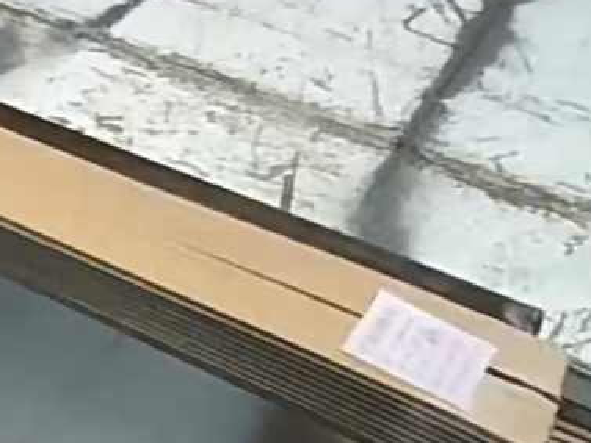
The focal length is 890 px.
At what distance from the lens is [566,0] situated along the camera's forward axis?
141.6 cm

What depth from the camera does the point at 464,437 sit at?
0.707m

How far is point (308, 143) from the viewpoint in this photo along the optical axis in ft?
3.506

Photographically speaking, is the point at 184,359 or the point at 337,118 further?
the point at 337,118

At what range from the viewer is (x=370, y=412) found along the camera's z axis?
737 mm

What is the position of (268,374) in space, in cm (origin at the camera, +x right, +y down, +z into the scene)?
(-2.3, 13.2, 76.9)

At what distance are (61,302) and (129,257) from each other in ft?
0.260

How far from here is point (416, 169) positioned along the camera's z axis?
3.364 feet

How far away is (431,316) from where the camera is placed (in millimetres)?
751

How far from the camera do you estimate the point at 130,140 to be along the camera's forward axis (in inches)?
40.69

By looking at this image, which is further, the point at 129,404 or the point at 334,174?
the point at 334,174

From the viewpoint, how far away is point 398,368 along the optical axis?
0.711 meters

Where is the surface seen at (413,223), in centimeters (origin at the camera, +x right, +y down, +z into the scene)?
(12.3, 0.2, 97.3)

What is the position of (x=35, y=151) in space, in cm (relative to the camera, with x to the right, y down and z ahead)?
(-26.9, -7.3, 90.5)

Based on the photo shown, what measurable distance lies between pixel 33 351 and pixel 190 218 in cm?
20.0

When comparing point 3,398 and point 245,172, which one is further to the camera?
point 245,172

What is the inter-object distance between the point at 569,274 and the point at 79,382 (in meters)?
0.513

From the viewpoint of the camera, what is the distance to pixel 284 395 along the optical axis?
76.7cm

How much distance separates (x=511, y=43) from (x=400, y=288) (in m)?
0.614

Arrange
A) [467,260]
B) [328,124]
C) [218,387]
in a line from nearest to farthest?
[218,387] → [467,260] → [328,124]

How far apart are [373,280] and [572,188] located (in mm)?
401

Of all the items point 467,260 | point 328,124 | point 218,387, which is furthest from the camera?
point 328,124

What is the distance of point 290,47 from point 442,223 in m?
0.373
